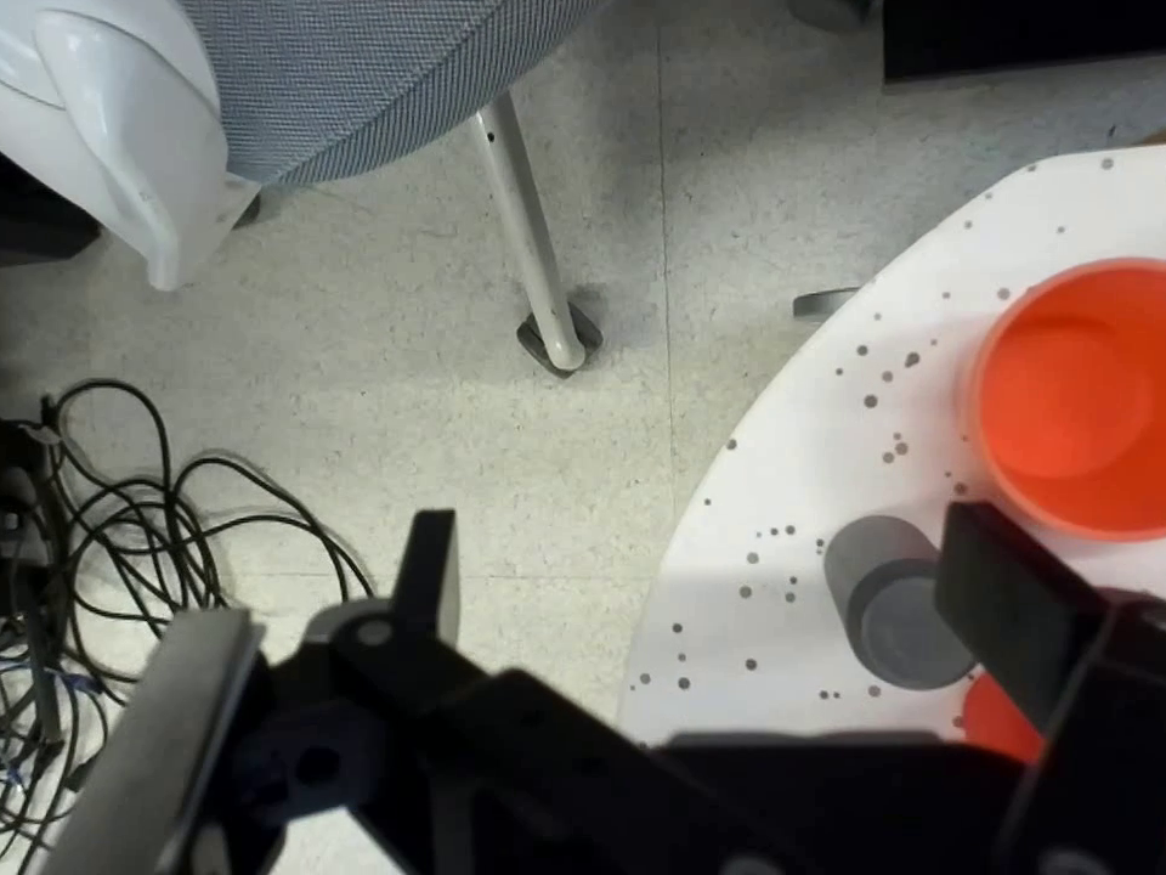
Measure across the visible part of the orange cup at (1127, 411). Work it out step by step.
Physical size ≈ 5.6 cm
Edge pixels: (1091, 264), (1159, 538)
Size in the image = √((1159 - 1091)² + (538 - 264)²) = 282 px
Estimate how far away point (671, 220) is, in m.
0.776
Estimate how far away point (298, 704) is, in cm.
11.0
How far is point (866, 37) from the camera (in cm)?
72.8
